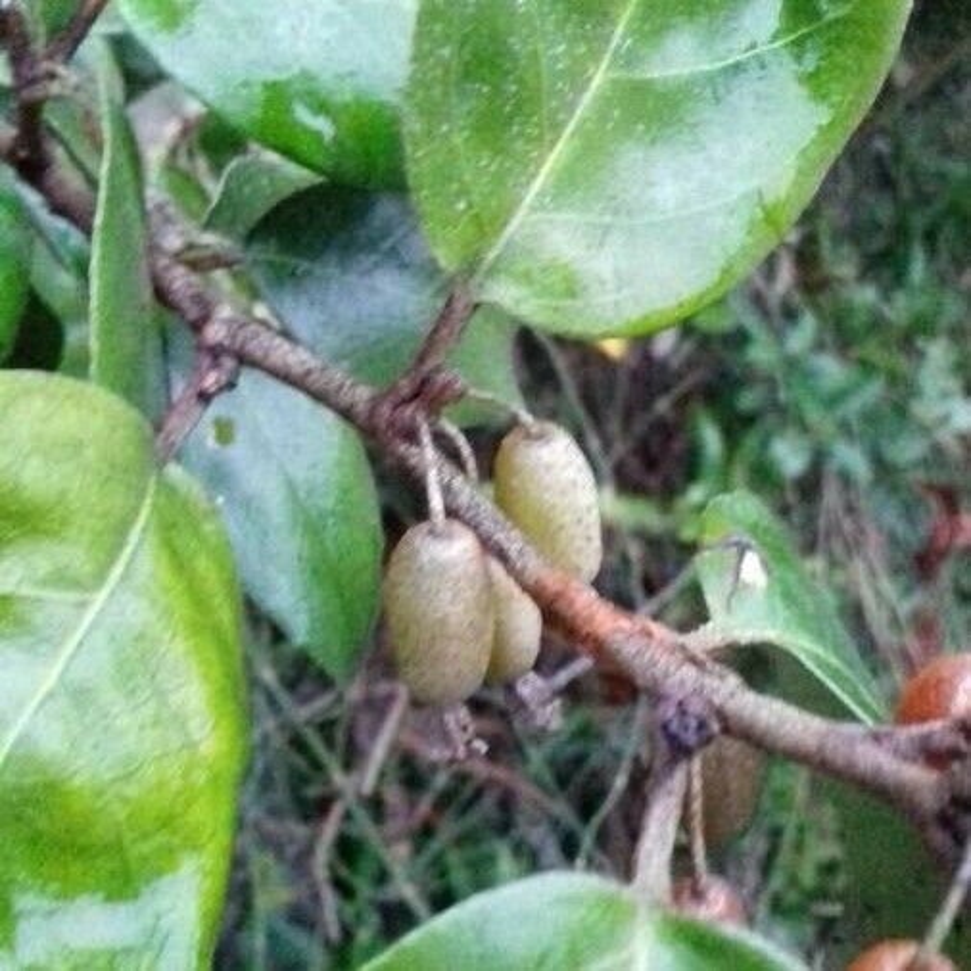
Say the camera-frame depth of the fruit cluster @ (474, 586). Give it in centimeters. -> 25.3cm.
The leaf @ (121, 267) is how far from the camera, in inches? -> 10.3in.
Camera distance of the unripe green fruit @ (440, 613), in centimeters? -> 25.3cm.
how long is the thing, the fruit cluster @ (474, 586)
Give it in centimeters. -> 2.7cm.
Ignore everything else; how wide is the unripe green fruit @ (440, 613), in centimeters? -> 0.9cm.
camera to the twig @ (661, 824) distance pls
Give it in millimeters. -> 248mm.
